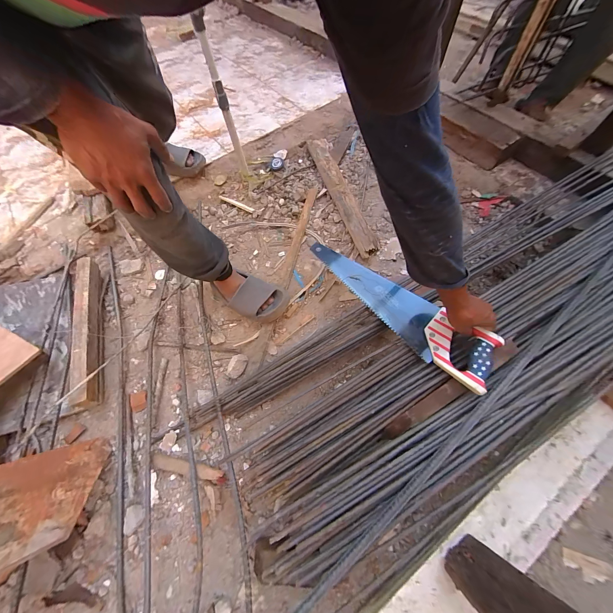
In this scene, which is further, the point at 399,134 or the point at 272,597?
the point at 272,597

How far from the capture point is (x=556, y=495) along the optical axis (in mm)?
483

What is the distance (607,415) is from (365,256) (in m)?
0.641

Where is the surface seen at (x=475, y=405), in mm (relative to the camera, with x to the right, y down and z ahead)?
(314, 185, 483)

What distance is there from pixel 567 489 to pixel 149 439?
34.85 inches

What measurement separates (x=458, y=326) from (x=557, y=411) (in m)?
0.428

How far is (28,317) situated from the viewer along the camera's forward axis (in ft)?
2.519

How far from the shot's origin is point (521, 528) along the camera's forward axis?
0.475 m

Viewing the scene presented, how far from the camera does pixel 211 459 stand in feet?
2.016

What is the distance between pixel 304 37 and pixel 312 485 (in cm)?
210.9

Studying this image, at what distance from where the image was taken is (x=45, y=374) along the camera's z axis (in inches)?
26.84

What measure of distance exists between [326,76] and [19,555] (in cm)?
187.2

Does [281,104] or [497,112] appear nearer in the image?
[497,112]

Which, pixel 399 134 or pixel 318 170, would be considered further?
pixel 318 170

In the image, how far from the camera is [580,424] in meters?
0.550

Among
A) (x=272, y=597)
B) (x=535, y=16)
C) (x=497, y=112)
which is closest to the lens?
(x=272, y=597)

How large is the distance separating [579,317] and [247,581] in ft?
2.862

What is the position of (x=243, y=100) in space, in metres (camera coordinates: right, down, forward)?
(-0.297, -0.979, 1.235)

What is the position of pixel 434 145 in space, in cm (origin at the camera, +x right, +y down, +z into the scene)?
(13.0, -16.4, 26.6)

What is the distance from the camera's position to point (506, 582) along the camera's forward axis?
0.339 metres

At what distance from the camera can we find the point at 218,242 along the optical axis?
69.0 centimetres

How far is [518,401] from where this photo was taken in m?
0.500

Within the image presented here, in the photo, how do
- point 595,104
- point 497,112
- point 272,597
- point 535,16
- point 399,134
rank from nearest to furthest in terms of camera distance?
1. point 399,134
2. point 272,597
3. point 535,16
4. point 497,112
5. point 595,104
